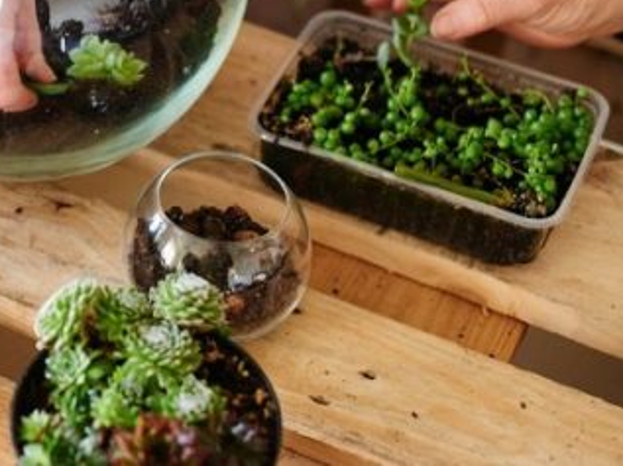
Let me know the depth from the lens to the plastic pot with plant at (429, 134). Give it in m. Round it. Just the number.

1.4

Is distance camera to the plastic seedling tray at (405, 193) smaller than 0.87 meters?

no

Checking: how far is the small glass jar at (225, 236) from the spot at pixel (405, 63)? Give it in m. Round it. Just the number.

0.2

